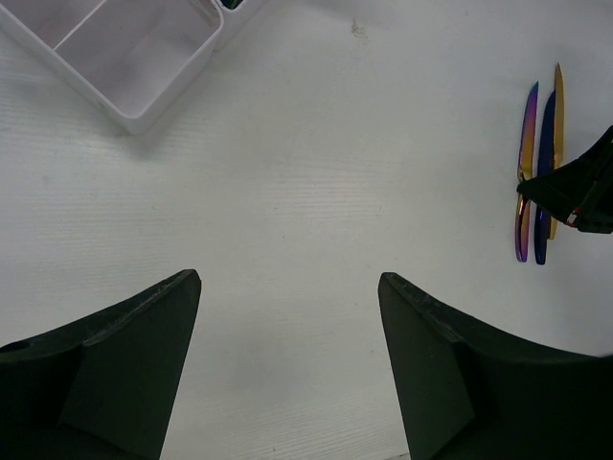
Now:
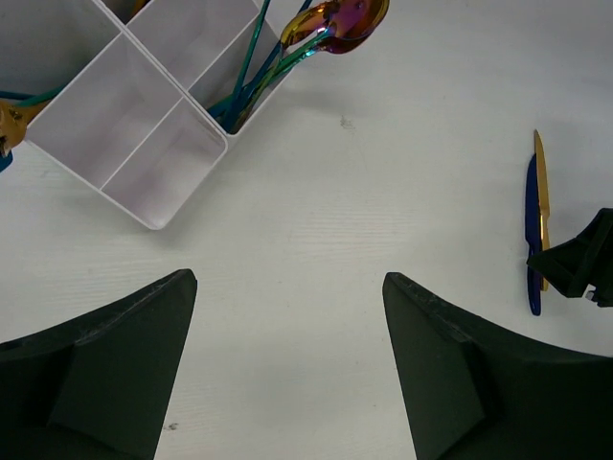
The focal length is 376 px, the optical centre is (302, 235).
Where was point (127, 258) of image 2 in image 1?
[93, 166]
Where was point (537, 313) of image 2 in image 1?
[542, 263]
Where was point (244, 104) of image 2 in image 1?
out of view
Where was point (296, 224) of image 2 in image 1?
[296, 143]
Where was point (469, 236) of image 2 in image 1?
[481, 174]
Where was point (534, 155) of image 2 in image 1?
[554, 92]
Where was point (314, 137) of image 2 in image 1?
[321, 42]
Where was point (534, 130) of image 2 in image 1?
[556, 64]
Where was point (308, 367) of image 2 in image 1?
[303, 307]
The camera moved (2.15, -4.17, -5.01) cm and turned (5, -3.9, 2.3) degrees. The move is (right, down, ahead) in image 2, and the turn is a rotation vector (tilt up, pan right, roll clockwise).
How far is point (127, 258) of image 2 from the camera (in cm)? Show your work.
Same point in image 1: (93, 166)
Lens distortion: small
With the camera's turn undone = (93, 166) rotated by (-5, 3.9, -2.3) degrees = (126, 209)
Disparity in y = 209 - 258 = -49 px
Pixels from centre = 209 - 235 = -26 px
Depth = (focal length * move down - pixels from centre * move ahead) / disparity = (376 * (-4.17) - (-26) * (-5.01)) / (-49) = (-1567.92 - 130.26) / (-49) = -1698.18 / (-49) = 34.7 cm
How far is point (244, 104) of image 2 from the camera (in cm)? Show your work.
Same point in image 1: out of view, so can't triangulate
Estimated depth ~ 33.3 cm
